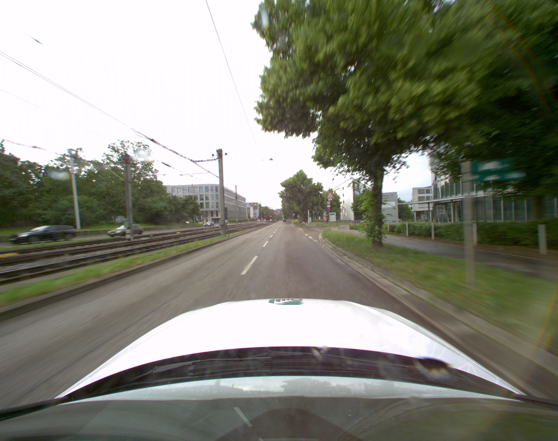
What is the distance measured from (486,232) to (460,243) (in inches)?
46.1

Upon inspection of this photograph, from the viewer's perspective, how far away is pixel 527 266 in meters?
5.64

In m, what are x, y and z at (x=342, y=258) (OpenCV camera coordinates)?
(2.26, 1.48, 7.91)

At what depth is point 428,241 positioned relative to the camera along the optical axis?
11607 millimetres

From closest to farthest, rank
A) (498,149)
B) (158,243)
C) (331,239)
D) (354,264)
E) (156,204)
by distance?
(354,264) < (498,149) < (331,239) < (158,243) < (156,204)

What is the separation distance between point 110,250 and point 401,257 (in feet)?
51.1

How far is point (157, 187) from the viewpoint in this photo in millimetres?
52537

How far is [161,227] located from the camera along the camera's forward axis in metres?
41.8

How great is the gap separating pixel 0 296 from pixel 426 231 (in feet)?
54.7

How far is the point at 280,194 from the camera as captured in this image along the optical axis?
39141 millimetres

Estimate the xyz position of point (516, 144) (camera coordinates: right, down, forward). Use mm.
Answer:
(8109, -2552, 7239)

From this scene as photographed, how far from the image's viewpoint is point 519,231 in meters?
8.12

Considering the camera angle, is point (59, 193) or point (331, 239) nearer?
point (331, 239)

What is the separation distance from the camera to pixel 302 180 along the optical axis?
1464 inches

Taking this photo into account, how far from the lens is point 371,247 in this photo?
8.27m

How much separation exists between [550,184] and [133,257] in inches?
586

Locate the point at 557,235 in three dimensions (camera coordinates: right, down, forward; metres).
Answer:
(8.99, 0.52, 6.83)

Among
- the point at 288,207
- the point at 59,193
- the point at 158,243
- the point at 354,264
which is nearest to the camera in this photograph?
the point at 354,264

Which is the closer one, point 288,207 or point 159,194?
point 159,194

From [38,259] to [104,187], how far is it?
3912cm

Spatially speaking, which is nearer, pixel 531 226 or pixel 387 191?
pixel 531 226

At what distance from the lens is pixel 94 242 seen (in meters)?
18.7

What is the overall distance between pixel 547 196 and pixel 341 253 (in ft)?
21.3
